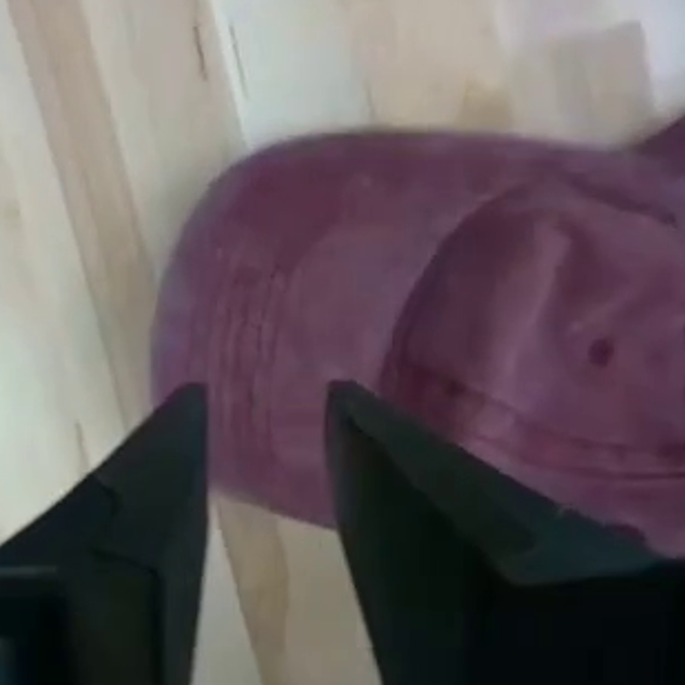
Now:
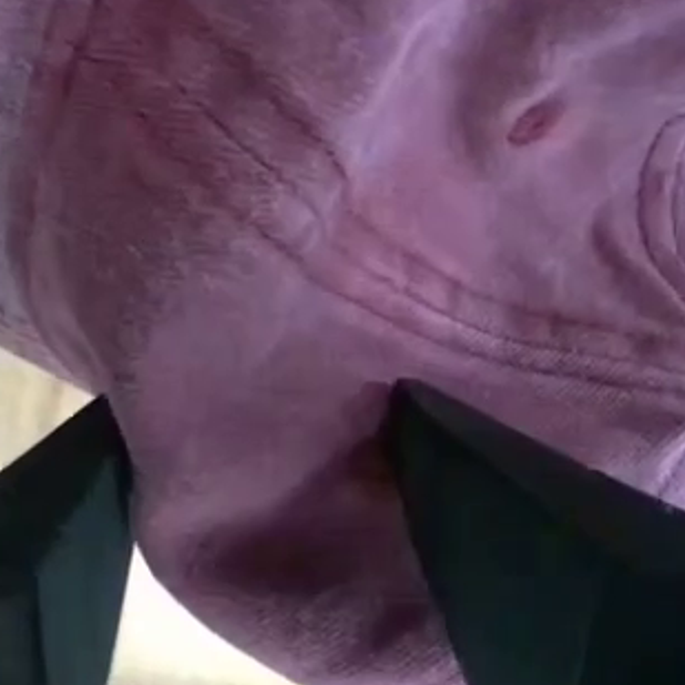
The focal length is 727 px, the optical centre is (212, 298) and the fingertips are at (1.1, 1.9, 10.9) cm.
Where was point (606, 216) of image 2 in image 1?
out of view
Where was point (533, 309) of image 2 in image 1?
[673, 444]
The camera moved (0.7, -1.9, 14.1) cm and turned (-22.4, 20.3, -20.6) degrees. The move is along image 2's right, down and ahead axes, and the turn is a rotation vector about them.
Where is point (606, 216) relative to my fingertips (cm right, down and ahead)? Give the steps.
In image 1: out of view, so can't triangulate
Depth ≈ 10.2 cm
Right of the camera = (x - centre x) * depth / focal length = (606 - 212) * 10.2 / 727 = 5.5 cm
Down from the camera = (y - centre y) * depth / focal length = (216 - 298) * 10.2 / 727 = -1.2 cm
From the fingertips = (right, down, depth) - fingertips = (5.5, -1.2, 10.2) - (1.1, 1.9, 10.9) = (4.4, -3.1, -0.7) cm
Between the fingers? no
